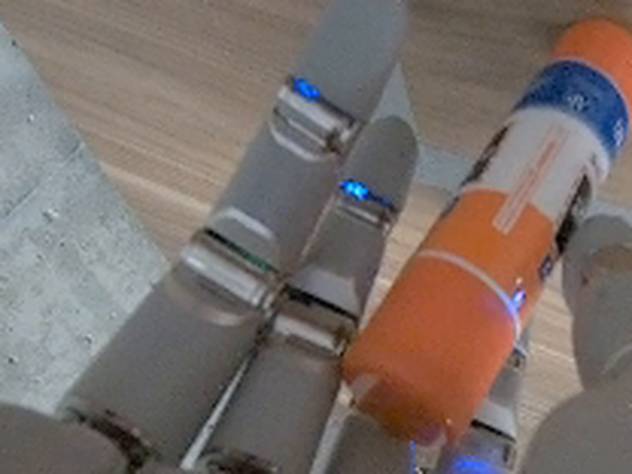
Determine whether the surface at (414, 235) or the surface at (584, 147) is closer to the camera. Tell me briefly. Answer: The surface at (584, 147), it seems.
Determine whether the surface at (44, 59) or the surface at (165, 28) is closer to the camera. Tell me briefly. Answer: The surface at (165, 28), it seems.
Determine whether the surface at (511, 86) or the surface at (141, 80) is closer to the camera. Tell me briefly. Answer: The surface at (511, 86), it seems.
